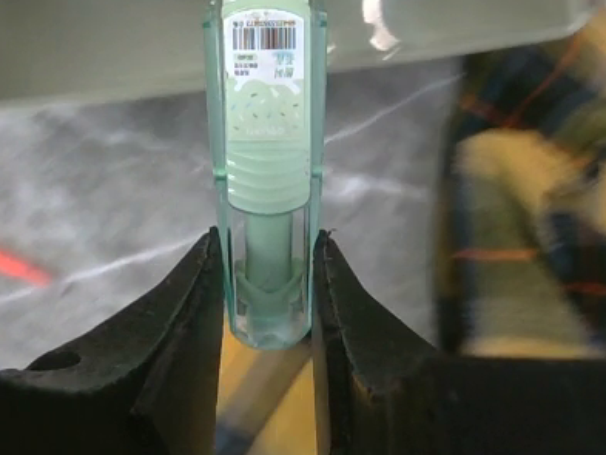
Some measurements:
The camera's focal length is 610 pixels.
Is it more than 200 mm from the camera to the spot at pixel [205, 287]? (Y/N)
N
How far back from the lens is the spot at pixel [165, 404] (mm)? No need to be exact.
80
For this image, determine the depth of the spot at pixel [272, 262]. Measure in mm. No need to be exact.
140
